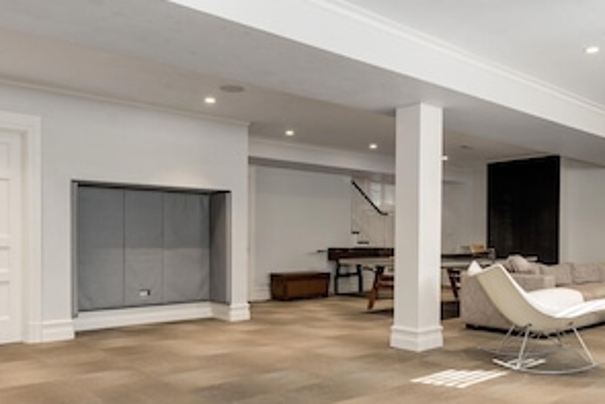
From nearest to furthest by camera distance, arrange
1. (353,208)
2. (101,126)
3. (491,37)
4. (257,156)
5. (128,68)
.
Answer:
(491,37)
(128,68)
(101,126)
(257,156)
(353,208)

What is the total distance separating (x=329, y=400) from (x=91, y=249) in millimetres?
4701

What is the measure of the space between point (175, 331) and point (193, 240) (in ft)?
5.24

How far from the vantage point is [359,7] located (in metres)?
4.20

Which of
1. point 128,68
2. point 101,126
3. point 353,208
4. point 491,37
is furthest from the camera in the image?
point 353,208

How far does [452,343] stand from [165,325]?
378 cm

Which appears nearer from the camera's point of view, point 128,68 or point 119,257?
point 128,68

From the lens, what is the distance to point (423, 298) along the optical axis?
5254mm

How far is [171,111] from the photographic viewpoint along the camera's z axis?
7425mm

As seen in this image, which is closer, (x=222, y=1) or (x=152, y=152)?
(x=222, y=1)

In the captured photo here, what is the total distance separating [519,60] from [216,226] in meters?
4.66

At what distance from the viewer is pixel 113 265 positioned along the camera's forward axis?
297 inches

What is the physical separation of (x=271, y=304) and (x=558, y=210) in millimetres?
5675

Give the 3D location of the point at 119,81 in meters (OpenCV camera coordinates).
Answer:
(-1.79, -1.19, 6.14)

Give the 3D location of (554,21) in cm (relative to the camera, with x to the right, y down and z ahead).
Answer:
(197, -139, 424)

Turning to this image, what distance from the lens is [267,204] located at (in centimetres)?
1043

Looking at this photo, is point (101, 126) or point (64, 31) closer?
point (64, 31)

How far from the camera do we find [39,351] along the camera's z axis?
5.74m

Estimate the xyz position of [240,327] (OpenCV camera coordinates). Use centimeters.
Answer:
(-72, 158, 710)

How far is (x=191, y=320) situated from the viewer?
775cm

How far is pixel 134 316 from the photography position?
7543 mm

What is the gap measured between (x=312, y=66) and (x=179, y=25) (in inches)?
42.3

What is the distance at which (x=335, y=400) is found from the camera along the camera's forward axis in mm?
3667
